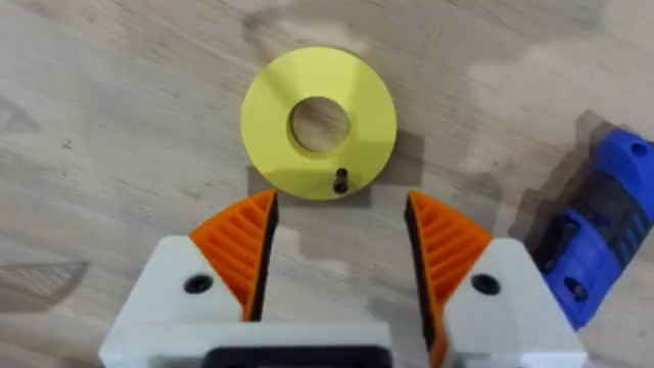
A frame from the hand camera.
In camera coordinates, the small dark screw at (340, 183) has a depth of 215 mm.
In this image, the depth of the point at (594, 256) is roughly 212 mm.
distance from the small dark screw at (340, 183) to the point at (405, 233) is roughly 69 mm
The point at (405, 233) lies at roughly 254 mm from the camera.
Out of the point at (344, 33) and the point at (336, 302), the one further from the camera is the point at (336, 302).
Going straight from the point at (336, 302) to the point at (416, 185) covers 107 mm.
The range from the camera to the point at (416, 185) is 241 mm.
